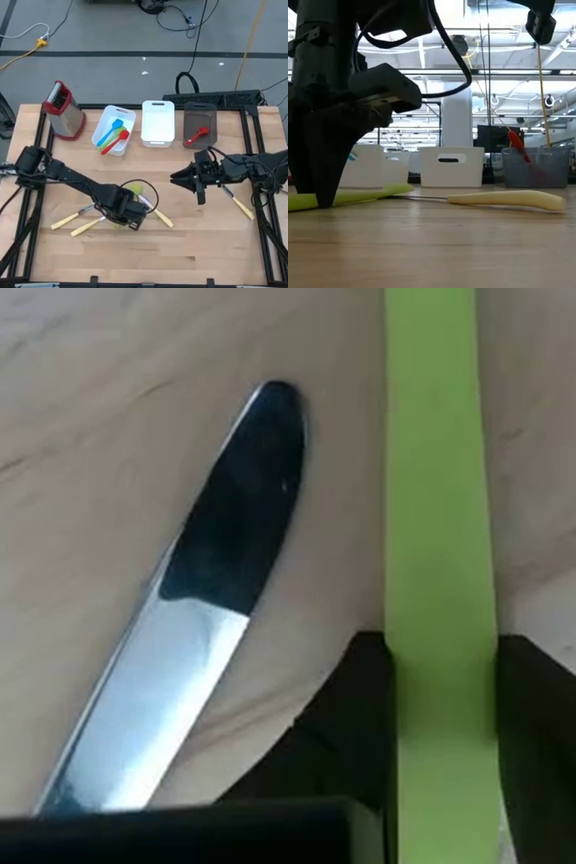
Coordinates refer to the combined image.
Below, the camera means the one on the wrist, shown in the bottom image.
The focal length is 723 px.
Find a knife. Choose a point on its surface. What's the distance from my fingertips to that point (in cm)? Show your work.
Where the fingertips would meet: pixel (445, 661), depth ~ 11.0 cm
Knife: pixel (178, 637), depth ~ 7.6 cm
Forward = object depth - fingertip depth = 7.6 - 11.0 = -3.4 cm
Right of the fingertips ~ -3.1 cm
Down from the fingertips ~ -0.8 cm
Straight-line distance = sqrt(forward**2 + right**2 + down**2) = sqrt((-3.4)**2 + (-3.1)**2 + (-0.8)**2) = 4.7 cm
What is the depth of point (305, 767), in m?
0.067
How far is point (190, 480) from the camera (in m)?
0.071
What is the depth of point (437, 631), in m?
0.077
